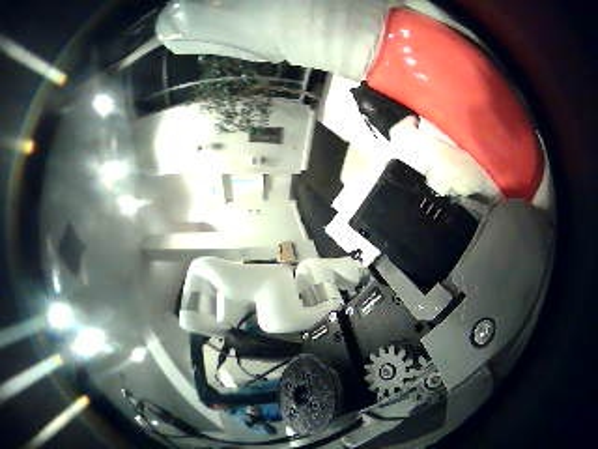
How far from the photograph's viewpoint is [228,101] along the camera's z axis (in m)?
1.342

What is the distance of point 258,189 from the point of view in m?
3.767

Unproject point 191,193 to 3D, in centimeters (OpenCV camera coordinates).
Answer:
(-282.0, -74.4, 320.2)

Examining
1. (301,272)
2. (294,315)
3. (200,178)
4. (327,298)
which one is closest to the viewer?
(294,315)

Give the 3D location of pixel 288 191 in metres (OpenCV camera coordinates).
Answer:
(-0.241, -0.848, 4.000)

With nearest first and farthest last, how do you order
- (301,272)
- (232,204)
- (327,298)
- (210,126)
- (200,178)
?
(327,298) < (301,272) < (210,126) < (200,178) < (232,204)

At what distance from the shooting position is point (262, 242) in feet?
10.083

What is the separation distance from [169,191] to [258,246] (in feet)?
9.711

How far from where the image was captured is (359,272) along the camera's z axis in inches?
14.01

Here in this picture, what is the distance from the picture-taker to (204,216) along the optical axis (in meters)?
3.740

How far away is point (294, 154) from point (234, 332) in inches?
133.47

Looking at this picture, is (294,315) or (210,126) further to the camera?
(210,126)

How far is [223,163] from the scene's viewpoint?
9.387 feet

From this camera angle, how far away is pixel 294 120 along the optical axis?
2.619 metres

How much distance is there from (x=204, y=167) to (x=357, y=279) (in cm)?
361.5

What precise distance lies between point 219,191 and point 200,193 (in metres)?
0.536

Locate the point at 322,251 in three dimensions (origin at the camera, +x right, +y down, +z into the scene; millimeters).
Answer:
(487, 585, 2695)

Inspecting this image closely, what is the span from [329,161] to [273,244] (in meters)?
2.018

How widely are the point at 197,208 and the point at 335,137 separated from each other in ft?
12.817

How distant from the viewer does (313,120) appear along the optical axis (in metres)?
2.679

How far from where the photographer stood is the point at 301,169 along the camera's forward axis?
3403mm

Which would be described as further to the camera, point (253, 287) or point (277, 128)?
point (277, 128)

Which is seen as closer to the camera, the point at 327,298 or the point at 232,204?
the point at 327,298
